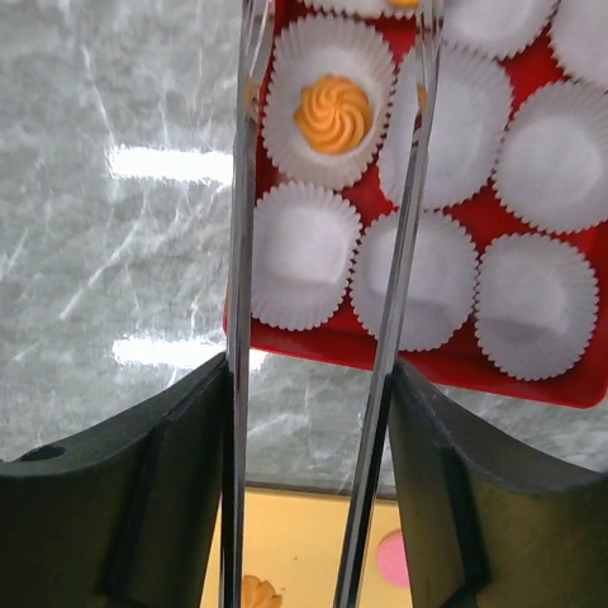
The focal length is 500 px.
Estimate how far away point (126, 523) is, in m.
0.072
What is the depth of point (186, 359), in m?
0.315
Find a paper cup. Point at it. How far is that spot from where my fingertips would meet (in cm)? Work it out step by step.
Where the fingertips would meet: at (311, 366), depth ≈ 14.9 cm
Paper cup: at (537, 291), depth ≈ 28.8 cm
Forward = object depth - fingertip depth = 28.8 - 14.9 = 13.9 cm
Right of the fingertips ≈ 12.6 cm
Down from the fingertips ≈ -2.7 cm
Straight-line distance = √(forward² + right² + down²) = √(13.9² + 12.6² + (-2.7)²) = 19.0 cm
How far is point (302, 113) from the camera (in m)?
0.263
